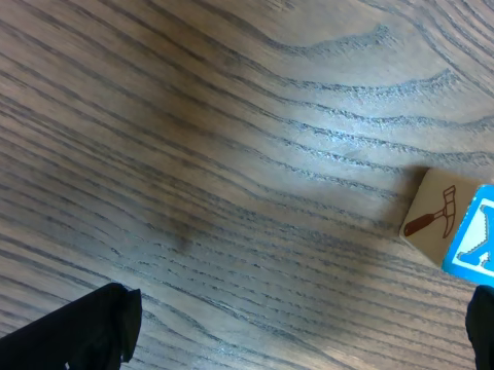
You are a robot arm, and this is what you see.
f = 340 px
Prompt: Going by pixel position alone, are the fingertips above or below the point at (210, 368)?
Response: above

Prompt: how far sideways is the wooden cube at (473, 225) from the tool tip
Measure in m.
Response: right 0.058

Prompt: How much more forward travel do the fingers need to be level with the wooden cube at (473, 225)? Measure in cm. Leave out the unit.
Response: 1.8

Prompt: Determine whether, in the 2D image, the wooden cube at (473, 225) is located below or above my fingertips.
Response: above

